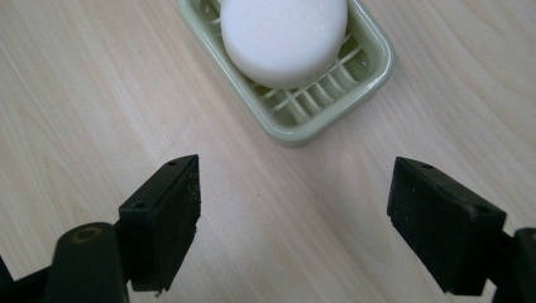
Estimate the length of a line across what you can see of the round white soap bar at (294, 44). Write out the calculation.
Physical span ≈ 5.8 cm
Opposite edges: (224, 44), (340, 44)
Span in pixels = 340 - 224 = 116 px
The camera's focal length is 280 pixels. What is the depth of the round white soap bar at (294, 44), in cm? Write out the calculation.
Depth = focal length × physical span / span in pixels = 280 × 5.8 / 116 = 14.0 cm
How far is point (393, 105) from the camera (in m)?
0.178
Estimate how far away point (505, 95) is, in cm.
17.1
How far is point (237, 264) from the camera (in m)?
0.186
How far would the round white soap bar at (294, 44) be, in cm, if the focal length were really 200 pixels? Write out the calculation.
Depth = focal length × physical span / span in pixels = 200 × 5.8 / 116 = 10.0 cm
